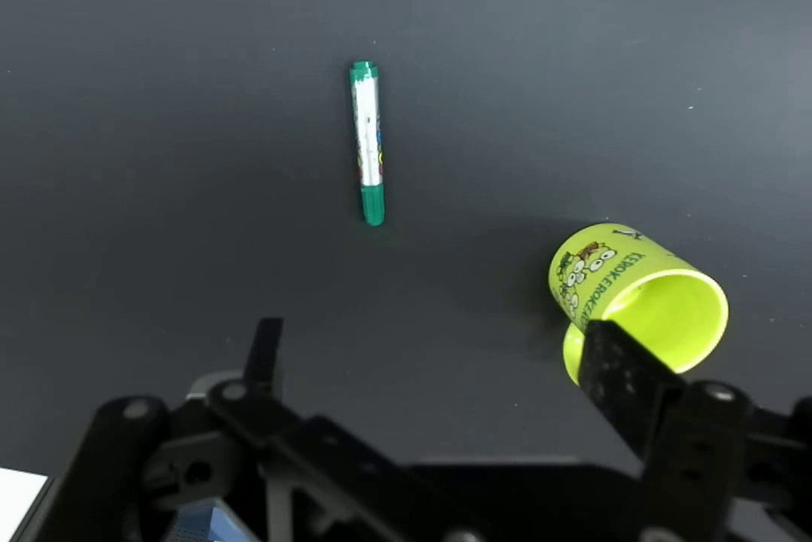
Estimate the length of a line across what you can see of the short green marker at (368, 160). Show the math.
Physical size ≈ 11.9 cm
Edges: (363, 61), (372, 225)
Size in the image = √((372 − 363)² + (225 − 61)²) = 164 px
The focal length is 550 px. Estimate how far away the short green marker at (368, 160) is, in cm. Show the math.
Depth = focal length × physical size ÷ size in the image = 550 × 11.9 ÷ 164 = 39.9 cm
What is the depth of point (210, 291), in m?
0.466
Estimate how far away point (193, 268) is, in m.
0.456
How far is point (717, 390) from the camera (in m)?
0.116
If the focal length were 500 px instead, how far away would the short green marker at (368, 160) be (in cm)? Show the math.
Depth = focal length × physical size ÷ size in the image = 500 × 11.9 ÷ 164 = 36.3 cm
